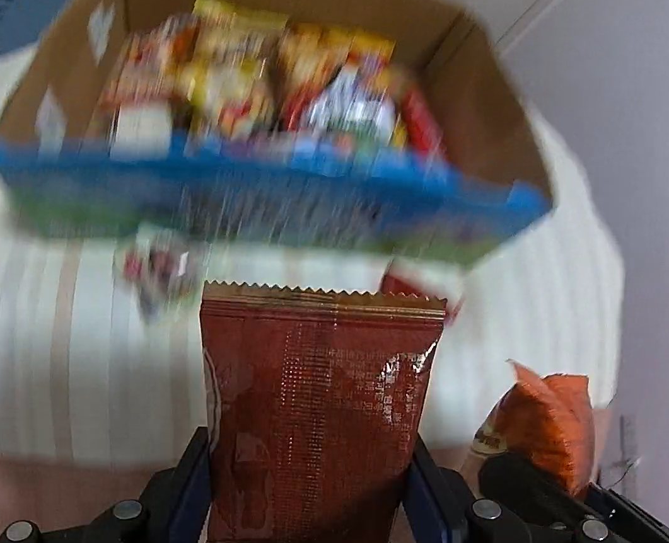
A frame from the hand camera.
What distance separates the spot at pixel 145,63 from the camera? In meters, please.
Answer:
0.28
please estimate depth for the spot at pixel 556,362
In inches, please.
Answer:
14
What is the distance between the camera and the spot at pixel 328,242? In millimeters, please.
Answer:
271
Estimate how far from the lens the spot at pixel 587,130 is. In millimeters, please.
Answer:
1447
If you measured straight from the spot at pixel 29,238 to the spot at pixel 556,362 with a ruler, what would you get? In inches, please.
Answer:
19
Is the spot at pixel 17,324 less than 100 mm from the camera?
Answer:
no
